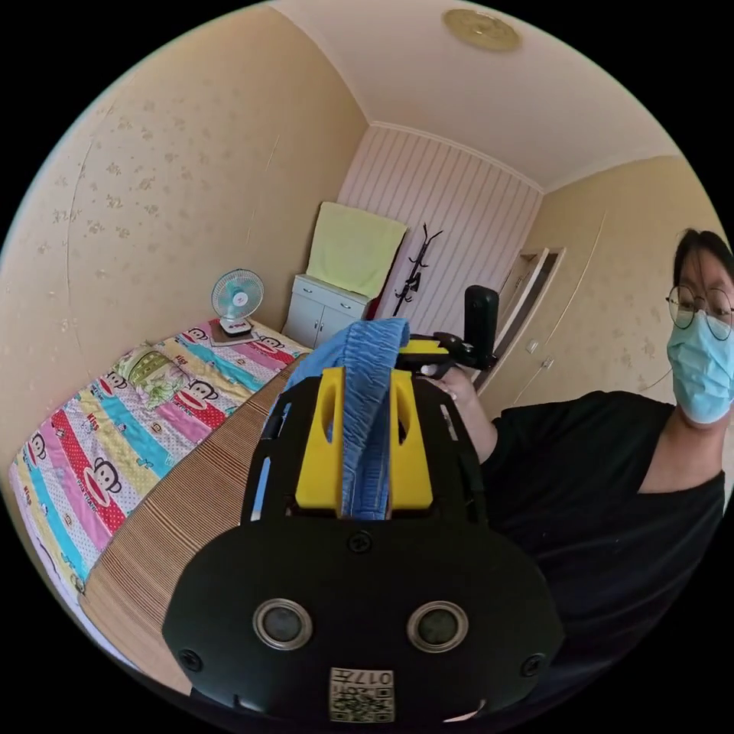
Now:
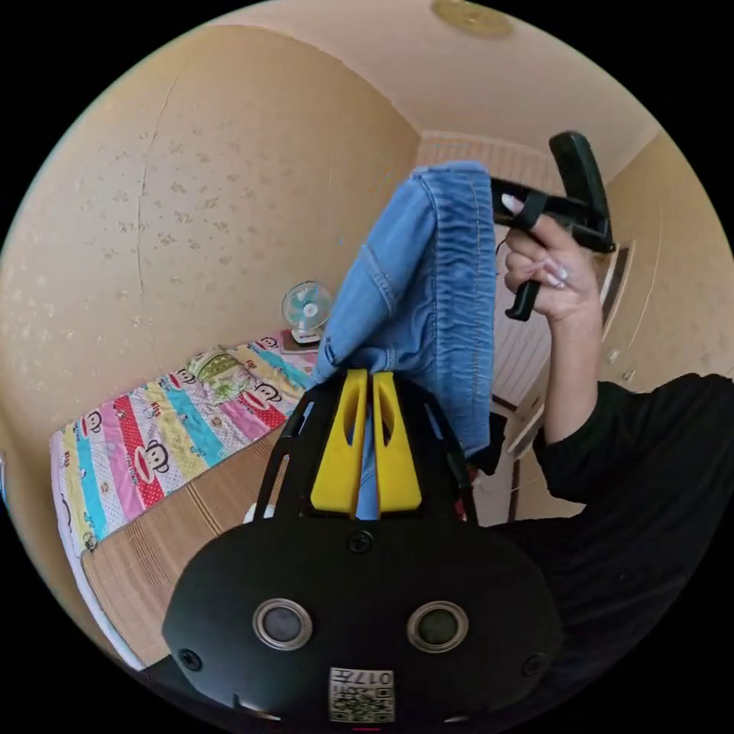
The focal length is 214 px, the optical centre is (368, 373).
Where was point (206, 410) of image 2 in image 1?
[143, 416]
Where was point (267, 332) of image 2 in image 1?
[193, 323]
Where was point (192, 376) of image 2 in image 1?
[122, 379]
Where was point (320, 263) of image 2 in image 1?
[250, 246]
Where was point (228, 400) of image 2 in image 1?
[164, 402]
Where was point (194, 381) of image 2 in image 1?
[125, 384]
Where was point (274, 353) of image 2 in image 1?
[204, 346]
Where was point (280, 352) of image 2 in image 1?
[210, 344]
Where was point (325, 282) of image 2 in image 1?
[255, 270]
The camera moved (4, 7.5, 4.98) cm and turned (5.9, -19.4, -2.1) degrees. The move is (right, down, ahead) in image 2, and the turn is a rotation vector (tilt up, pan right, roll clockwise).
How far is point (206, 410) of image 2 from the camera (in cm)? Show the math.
In image 1: (143, 416)
Lens distortion: too large to triangulate
Estimated depth ≈ 101.5 cm
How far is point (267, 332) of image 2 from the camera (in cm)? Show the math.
In image 1: (193, 323)
Lens distortion: too large to triangulate
Estimated depth ≈ 179.1 cm
